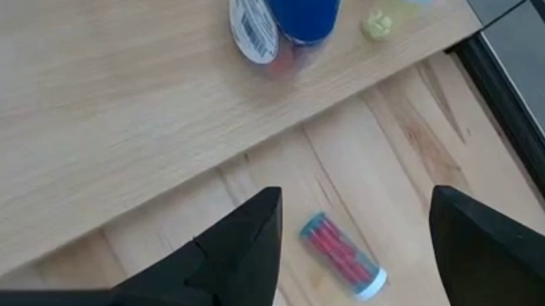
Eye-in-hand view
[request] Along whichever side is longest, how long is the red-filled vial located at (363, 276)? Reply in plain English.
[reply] That's around 0.064 m.
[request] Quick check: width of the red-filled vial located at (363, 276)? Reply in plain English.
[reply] Probably around 0.024 m.
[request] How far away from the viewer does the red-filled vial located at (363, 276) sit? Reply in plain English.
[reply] 0.291 m, roughly.
